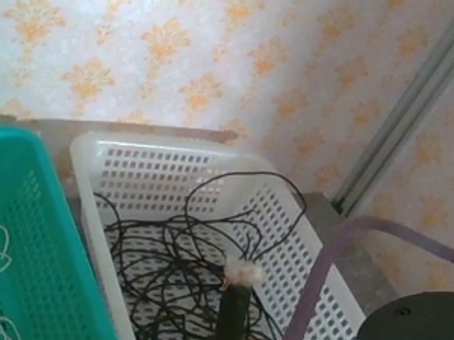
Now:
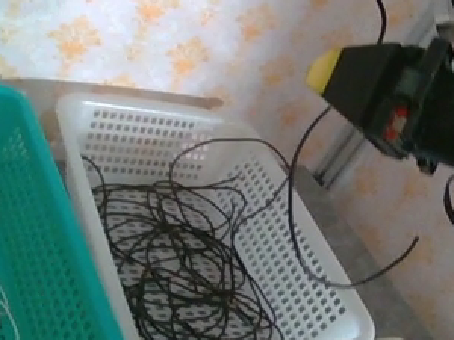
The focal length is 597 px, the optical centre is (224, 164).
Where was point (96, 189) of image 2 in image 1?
[111, 226]
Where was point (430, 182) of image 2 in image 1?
[450, 209]
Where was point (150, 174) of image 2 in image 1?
[166, 209]
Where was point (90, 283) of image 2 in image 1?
[101, 330]
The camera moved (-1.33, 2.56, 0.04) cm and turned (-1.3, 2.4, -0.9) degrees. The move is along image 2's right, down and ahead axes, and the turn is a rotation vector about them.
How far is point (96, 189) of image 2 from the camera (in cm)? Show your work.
Same point in image 1: (111, 226)
Lens distortion: small
Corrected for the turn = (111, 226) rotated by (1.3, -2.4, 0.9) degrees = (84, 211)
Disparity in y = 211 - 189 = 22 px
Pixels from centre = 211 - 164 = 47 px
Depth = (focal length * move down - pixels from centre * move ahead) / disparity = (597 * 2.56 - 47 * 0.04) / 22 = (1528.32 - 1.88) / 22 = 1526.44 / 22 = 69.4 cm
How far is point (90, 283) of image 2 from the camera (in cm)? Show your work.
Same point in image 1: (101, 330)
Lens distortion: small
Corrected for the turn = (101, 330) rotated by (1.3, -2.4, 0.9) degrees = (73, 315)
Disparity in y = 315 - 283 = 32 px
Pixels from centre = 315 - 164 = 151 px
Depth = (focal length * move down - pixels from centre * move ahead) / disparity = (597 * 2.56 - 151 * 0.04) / 32 = (1528.32 - 6.04) / 32 = 1522.28 / 32 = 47.6 cm
